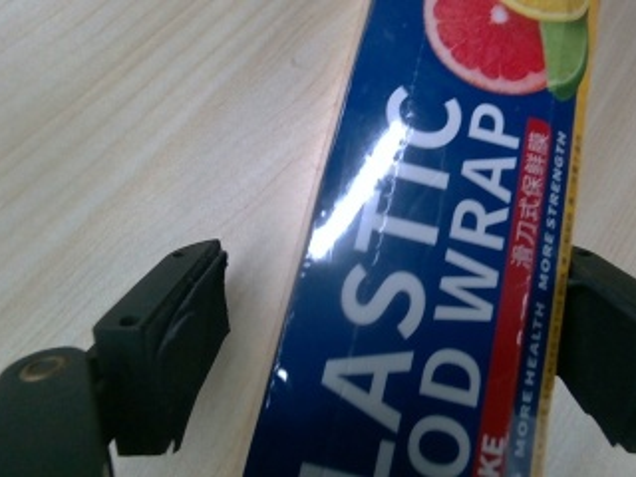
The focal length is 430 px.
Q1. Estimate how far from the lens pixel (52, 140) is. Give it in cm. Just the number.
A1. 12.2

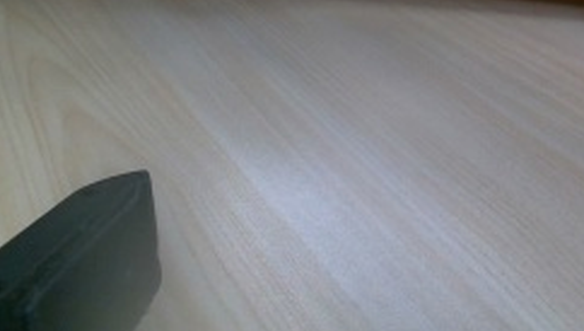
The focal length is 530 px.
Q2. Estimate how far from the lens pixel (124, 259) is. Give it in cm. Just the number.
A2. 8.2

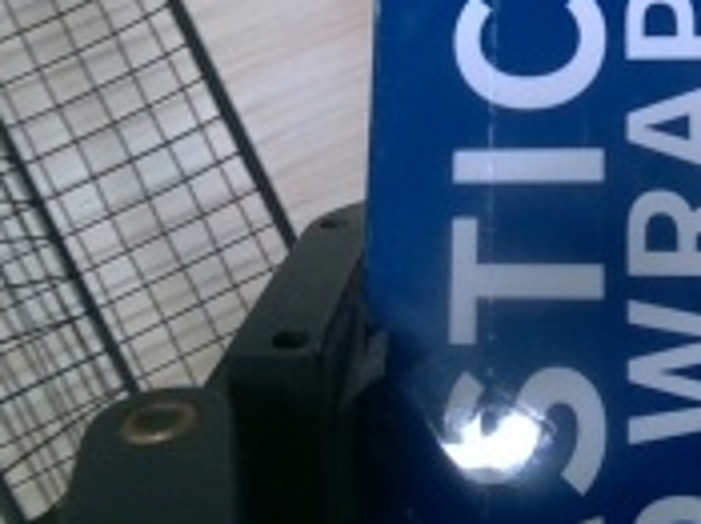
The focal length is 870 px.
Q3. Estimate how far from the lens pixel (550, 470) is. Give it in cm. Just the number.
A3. 7.8

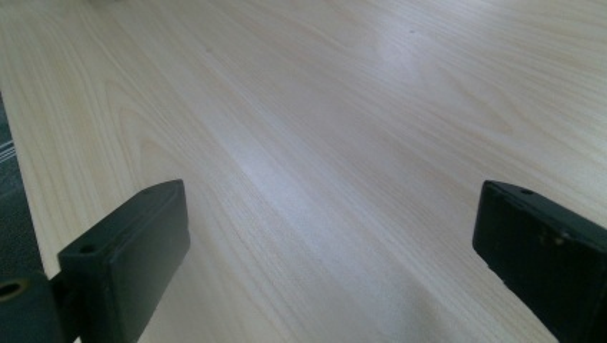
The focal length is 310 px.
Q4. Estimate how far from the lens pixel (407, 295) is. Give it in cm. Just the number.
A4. 13.0

